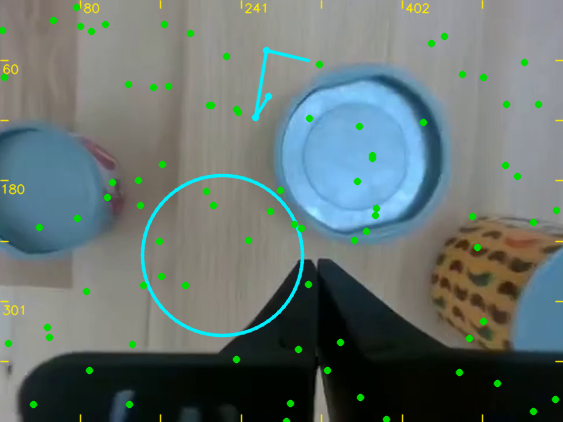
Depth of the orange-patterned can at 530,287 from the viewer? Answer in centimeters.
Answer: Roughly 12 cm
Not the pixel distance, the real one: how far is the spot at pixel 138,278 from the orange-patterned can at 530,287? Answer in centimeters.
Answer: Roughly 18 cm
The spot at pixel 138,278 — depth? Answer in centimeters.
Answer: Roughly 21 cm
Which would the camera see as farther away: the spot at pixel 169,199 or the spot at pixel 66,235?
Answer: The spot at pixel 169,199
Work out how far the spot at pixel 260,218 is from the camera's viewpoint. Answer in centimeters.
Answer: Roughly 17 cm
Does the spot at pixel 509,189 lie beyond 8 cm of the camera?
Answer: Yes
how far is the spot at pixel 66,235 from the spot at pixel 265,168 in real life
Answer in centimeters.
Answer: Roughly 10 cm
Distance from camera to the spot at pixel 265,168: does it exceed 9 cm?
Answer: Yes
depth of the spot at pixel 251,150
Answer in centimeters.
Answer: Roughly 17 cm
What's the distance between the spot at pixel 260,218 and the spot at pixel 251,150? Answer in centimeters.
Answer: Roughly 3 cm
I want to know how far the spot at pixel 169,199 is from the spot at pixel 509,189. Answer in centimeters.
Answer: Roughly 17 cm
